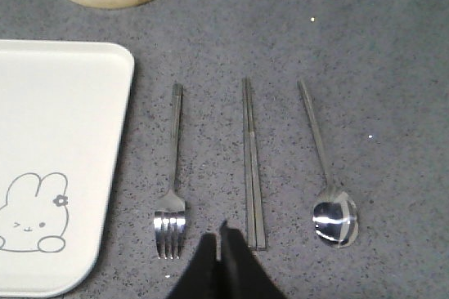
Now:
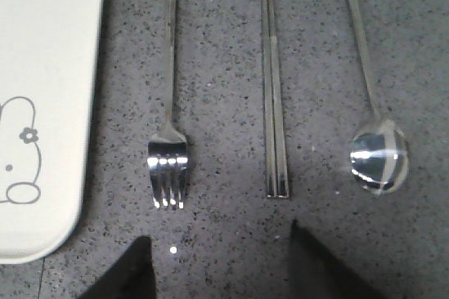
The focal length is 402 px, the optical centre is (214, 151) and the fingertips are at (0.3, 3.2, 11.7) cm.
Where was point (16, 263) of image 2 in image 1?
[42, 296]
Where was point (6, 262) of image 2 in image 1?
[34, 295]
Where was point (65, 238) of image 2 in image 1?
[83, 277]
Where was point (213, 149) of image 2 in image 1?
[205, 211]
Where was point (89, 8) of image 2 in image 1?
[115, 113]
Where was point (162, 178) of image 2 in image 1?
[164, 233]
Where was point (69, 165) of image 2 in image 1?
[91, 223]
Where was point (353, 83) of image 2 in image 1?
[313, 165]
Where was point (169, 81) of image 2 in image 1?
[172, 162]
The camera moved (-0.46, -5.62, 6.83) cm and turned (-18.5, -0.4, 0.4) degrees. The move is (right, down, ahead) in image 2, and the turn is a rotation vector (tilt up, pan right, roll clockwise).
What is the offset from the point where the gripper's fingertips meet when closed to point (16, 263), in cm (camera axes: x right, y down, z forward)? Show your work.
In image 1: (42, 296)
Lens distortion: small
Corrected for the turn = (42, 296) rotated by (18.5, 0.4, -0.4) degrees = (56, 161)
Shift in y = 161 - 263 = -102 px
Pixels from centre = 161 - 151 = 10 px
Depth = (focal length * move down - pixels from centre * move ahead) / shift = (402 * (-5.62) - 10 * 6.83) / (-102) = (-2259.24 - 68.3) / (-102) = -2327.54 / (-102) = 22.8 cm
Right of the camera = (x - centre x) * depth / focal length = (16 - 214) * 22.8 / 402 = -11.2 cm
Down from the camera = (y - centre y) * depth / focal length = (263 - 151) * 22.8 / 402 = 6.4 cm
From the fingertips = (right, down, depth) - fingertips = (-11.2, 6.4, 22.8) - (0.3, 3.2, 11.7) = (-11.5, 3.2, 11.1) cm
Would closing now pinch that exact spot? no
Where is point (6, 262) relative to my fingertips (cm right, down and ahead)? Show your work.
In image 1: (34, 295)
Lens distortion: small
Corrected for the turn = (34, 295) rotated by (18.5, 0.4, -0.4) degrees = (48, 160)
Shift in y = 160 - 262 = -102 px
Pixels from centre = 160 - 151 = 9 px
Depth = (focal length * move down - pixels from centre * move ahead) / shift = (402 * (-5.62) - 9 * 6.83) / (-102) = (-2259.24 - 61.47) / (-102) = -2320.71 / (-102) = 22.8 cm
Right of the camera ≈ -11.7 cm
Down from the camera ≈ 6.2 cm
From the fingertips = (right, down, depth) - fingertips = (-11.7, 6.2, 22.8) - (0.3, 3.2, 11.7) = (-12.0, 3.0, 11.1) cm
Would closing now pinch that exact spot? no
